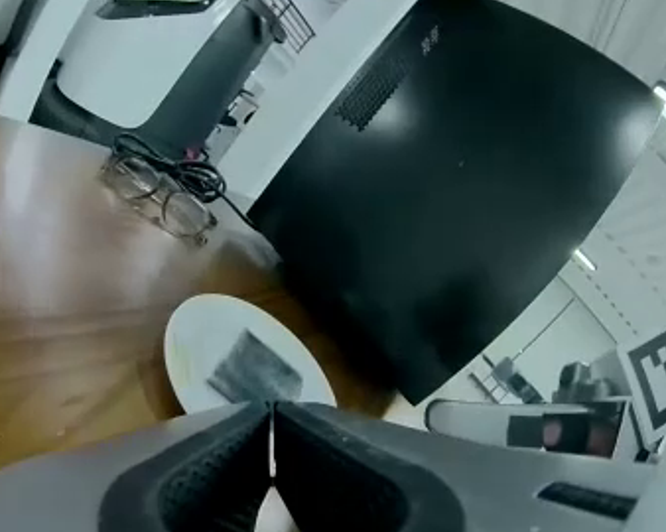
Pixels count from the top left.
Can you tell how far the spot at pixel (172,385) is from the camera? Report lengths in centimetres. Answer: 15.4 centimetres
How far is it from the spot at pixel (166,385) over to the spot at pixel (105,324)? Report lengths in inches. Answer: 2.3 inches
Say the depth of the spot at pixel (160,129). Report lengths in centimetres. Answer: 118.8 centimetres
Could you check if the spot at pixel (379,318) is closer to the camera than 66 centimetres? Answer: yes
